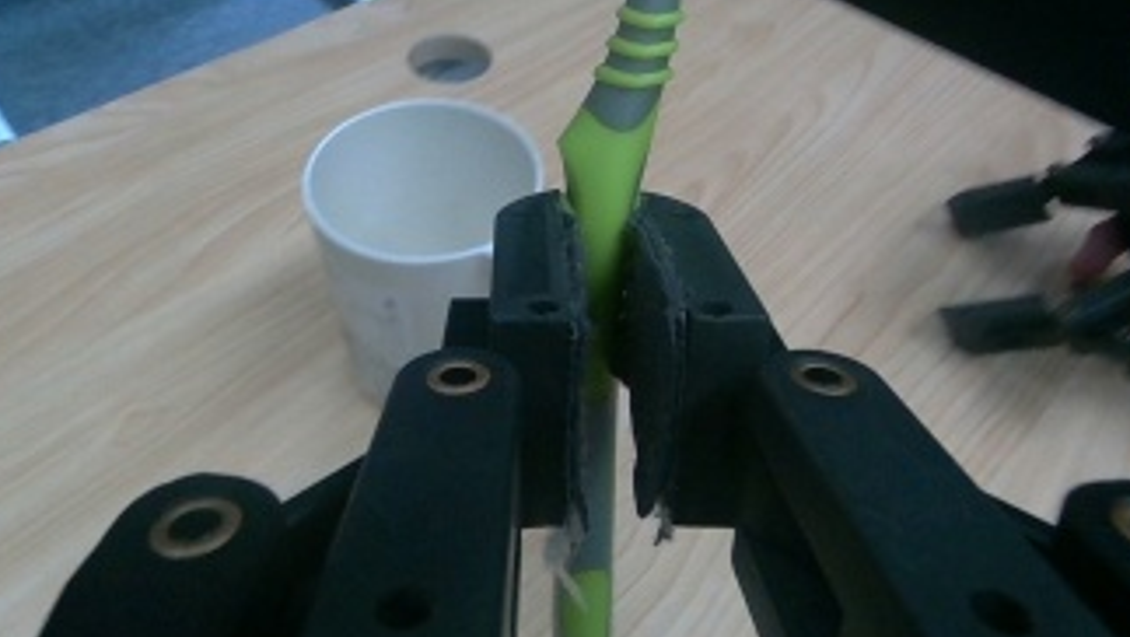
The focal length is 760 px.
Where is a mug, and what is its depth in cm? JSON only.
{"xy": [425, 225], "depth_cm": 29.4}
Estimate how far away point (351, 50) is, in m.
0.451
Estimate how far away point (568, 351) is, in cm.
7.8
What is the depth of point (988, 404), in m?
0.310
